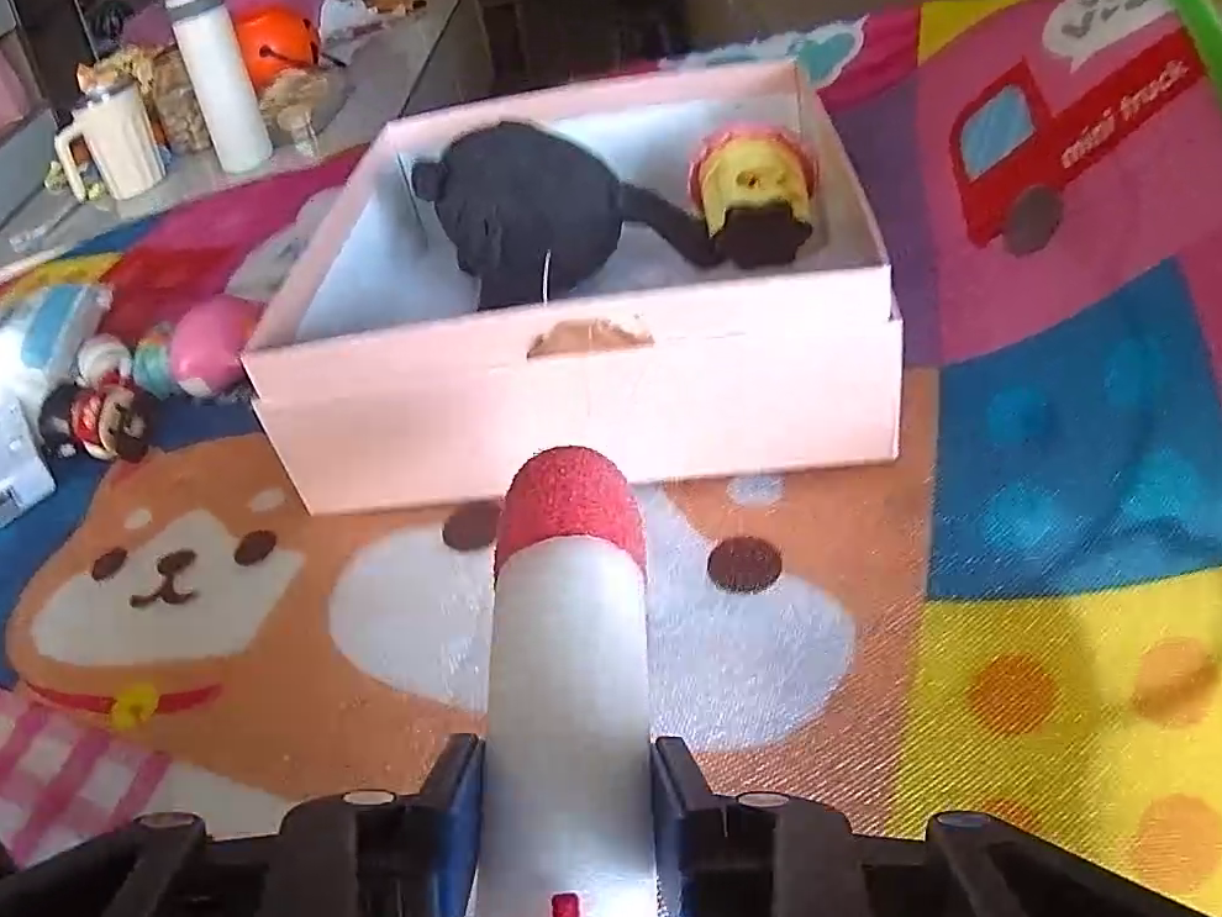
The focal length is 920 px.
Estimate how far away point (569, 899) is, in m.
0.112
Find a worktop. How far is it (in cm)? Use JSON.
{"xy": [400, 52], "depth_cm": 121.4}
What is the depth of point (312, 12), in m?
1.187
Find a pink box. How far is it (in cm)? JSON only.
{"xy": [586, 410], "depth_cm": 27.4}
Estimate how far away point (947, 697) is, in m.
0.220
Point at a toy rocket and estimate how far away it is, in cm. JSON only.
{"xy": [572, 695], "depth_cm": 13.3}
